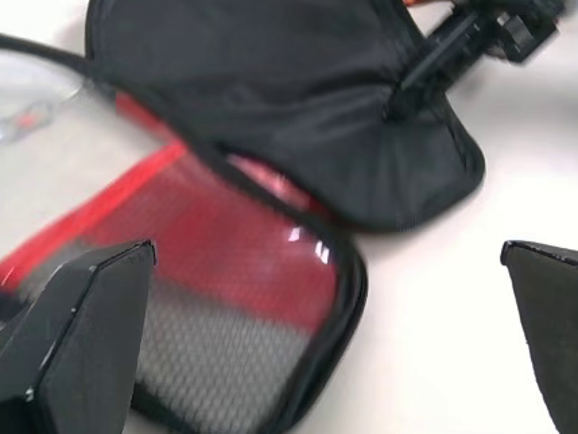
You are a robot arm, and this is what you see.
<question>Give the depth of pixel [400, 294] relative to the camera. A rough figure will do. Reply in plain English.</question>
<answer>It's 9 inches away.</answer>
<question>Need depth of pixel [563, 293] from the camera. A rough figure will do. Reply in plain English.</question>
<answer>That's 3 inches.</answer>
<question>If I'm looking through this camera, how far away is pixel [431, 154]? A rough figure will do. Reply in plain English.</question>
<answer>About 12 inches from the camera.</answer>
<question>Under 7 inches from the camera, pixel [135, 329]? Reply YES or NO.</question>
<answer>YES</answer>
